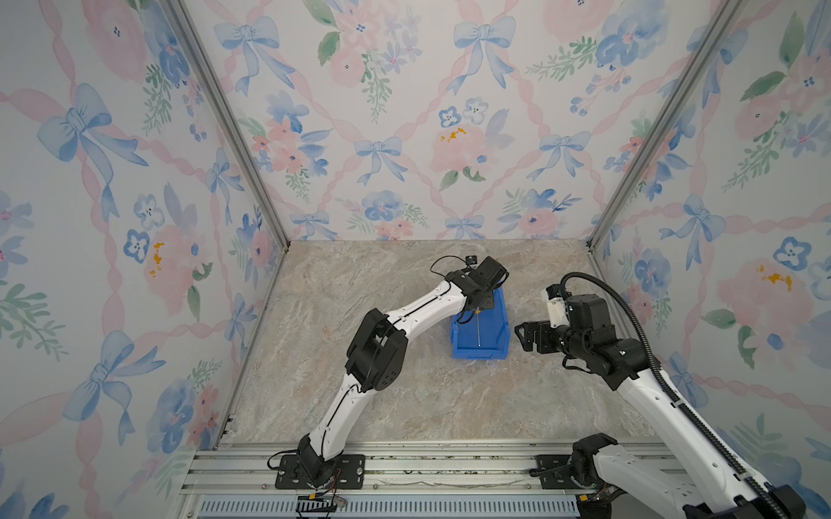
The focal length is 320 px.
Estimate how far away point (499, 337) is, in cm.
93.7
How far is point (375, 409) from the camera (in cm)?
85.1
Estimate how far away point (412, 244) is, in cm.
122.6
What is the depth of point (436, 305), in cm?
63.0
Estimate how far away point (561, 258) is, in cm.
117.8
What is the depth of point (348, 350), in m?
0.603
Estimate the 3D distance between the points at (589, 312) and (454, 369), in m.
0.449
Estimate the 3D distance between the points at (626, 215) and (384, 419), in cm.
99.7
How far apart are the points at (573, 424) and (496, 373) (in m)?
0.223
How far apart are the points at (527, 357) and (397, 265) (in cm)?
52.7
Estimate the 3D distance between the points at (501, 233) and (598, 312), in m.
0.706
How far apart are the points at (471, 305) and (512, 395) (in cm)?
33.9
